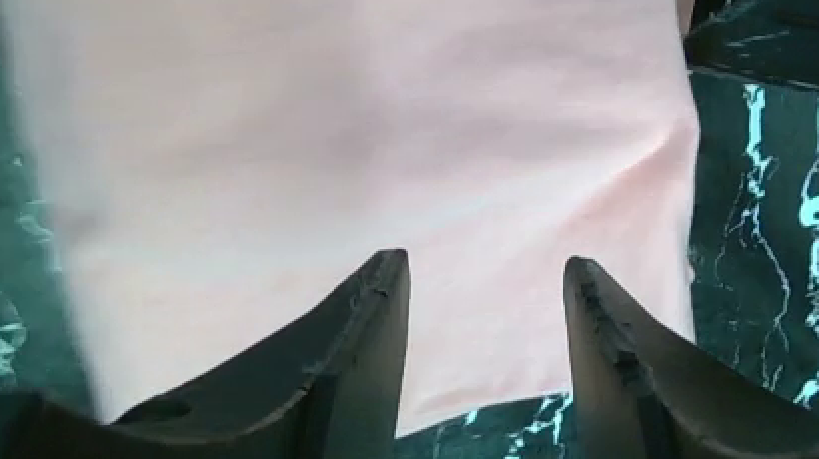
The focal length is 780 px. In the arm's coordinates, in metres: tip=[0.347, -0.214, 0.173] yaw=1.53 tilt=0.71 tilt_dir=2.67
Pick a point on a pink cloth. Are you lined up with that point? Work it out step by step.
Pink cloth: pixel (308, 38)
Going straight down, the gripper lands at: (366, 147)
Error right in the image ≈ -0.017 m
Error up in the image ≈ 0.036 m
Image right, in the arm's axes = (cos(yaw), sin(yaw)) = (cos(1.53), sin(1.53)) = (0.041, 0.999)
Image up, in the arm's axes = (-sin(yaw), cos(yaw)) = (-0.999, 0.041)
Move = error right × image right + error up × image up = -0.017 × (0.041, 0.999) + 0.036 × (-0.999, 0.041) = (-0.037, -0.016) m
Target = tip + move = (0.347, -0.214) + (-0.037, -0.016) = (0.310, -0.230) m
Length of the move = √((-0.037)² + (-0.016)²) = 0.040 m
Lined up (within 0.02 m)? 0.040 ≥ 0.02, so no
